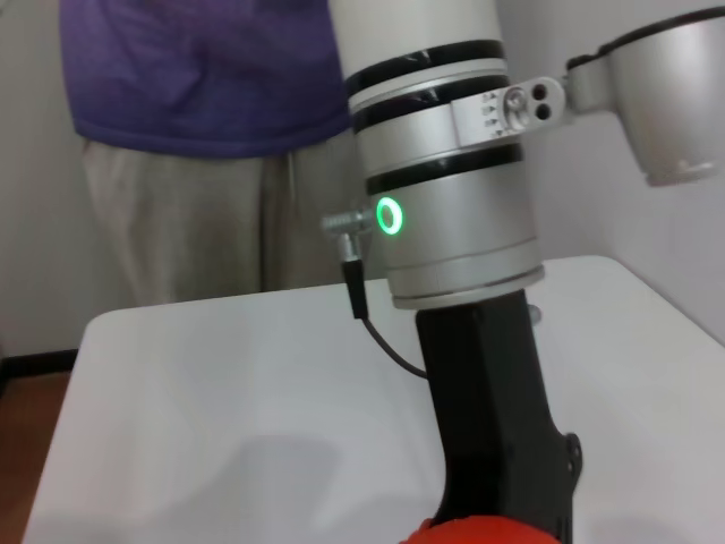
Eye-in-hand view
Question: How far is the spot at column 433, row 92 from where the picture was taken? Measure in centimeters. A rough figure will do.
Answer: 24 centimetres

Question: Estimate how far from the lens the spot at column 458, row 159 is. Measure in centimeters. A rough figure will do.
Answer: 24 centimetres

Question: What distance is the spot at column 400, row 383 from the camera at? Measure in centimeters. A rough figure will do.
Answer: 57 centimetres

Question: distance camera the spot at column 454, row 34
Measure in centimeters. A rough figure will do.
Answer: 24 centimetres

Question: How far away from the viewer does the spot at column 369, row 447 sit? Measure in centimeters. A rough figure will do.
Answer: 50 centimetres

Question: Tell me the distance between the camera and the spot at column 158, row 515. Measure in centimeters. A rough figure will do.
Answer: 45 centimetres

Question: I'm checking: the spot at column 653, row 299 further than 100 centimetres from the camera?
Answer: No

